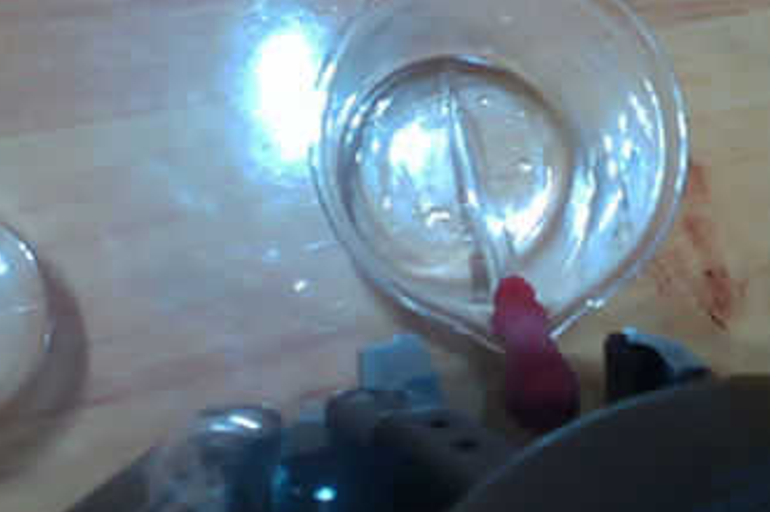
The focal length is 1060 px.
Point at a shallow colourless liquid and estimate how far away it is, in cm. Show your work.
Pixel: (403, 188)
Opposite edges: (351, 125), (584, 230)
Size in pixels = sqrt((584 - 351)^2 + (230 - 125)^2) = 256 px
True size: about 7.7 cm
Depth = focal length * true size / size in pixels = 1060 * 7.7 / 256 = 31.9 cm
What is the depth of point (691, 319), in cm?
31.8
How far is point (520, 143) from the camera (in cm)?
32.2
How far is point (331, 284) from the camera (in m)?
0.32
